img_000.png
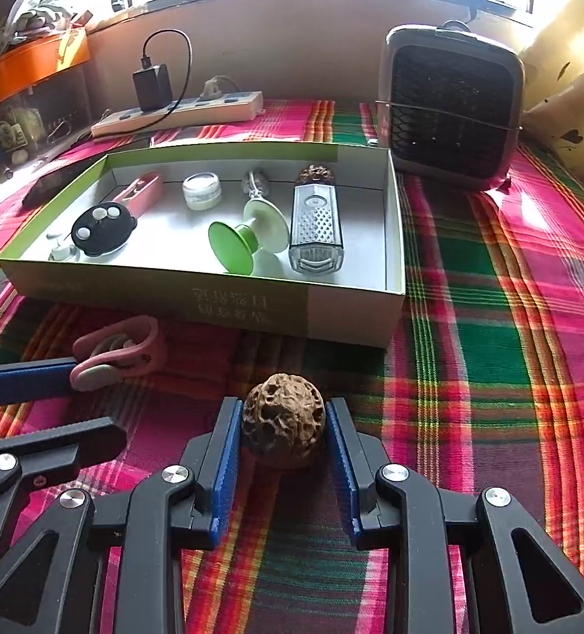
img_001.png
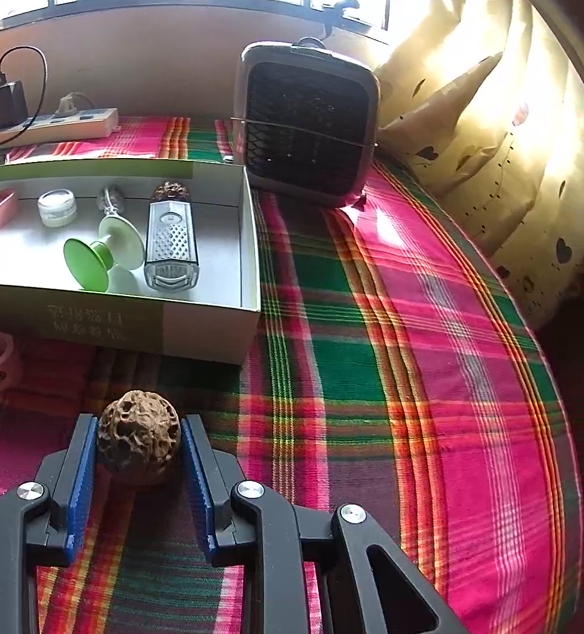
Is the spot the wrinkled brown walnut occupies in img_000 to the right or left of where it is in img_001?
Right.
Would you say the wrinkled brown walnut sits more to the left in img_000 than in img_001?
No.
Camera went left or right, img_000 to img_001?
Right.
